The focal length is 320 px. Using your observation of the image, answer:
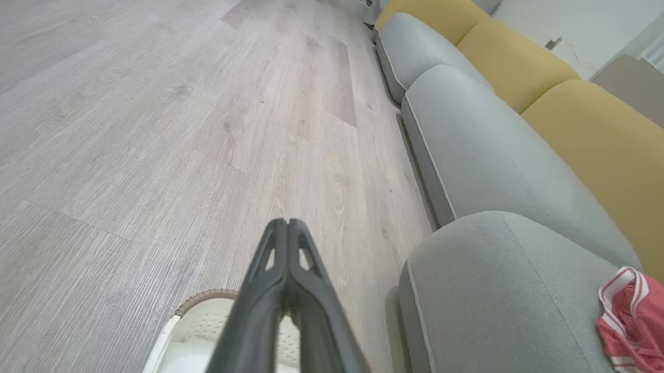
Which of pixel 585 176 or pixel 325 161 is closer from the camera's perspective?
pixel 325 161

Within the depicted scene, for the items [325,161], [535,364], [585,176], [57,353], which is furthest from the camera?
[585,176]

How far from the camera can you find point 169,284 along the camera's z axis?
51.3 centimetres

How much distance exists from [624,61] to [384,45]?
4.446 ft

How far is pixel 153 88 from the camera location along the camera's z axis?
82.6 cm

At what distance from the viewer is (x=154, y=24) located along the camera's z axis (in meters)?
1.05

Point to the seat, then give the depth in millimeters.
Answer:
[500,330], 503 millimeters

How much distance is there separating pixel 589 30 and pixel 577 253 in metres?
2.12

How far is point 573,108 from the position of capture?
1.58 metres

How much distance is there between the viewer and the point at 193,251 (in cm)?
58.1

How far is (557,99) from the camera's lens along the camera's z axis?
5.526ft

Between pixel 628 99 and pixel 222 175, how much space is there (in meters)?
2.00

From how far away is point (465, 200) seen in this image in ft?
3.46

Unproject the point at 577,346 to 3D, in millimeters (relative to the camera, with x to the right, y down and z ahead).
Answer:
(322, 211, 441)

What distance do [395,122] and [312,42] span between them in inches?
28.00

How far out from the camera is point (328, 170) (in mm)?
1041

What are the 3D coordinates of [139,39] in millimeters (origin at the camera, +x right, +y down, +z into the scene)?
(-607, -467, 946)

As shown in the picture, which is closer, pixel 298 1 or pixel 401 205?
pixel 401 205
